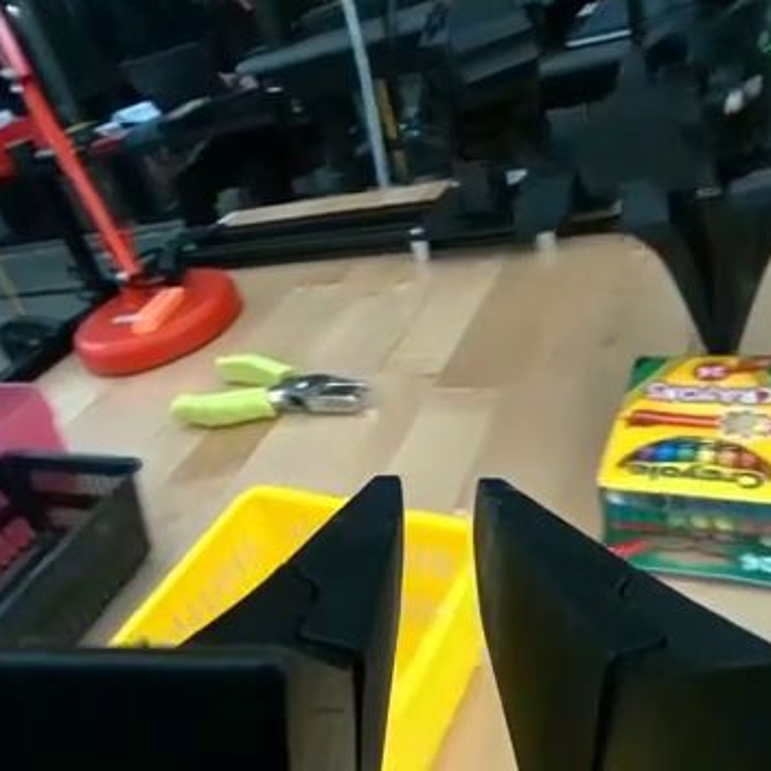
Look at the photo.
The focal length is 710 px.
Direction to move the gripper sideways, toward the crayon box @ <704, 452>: right.
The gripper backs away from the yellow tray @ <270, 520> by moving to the right.
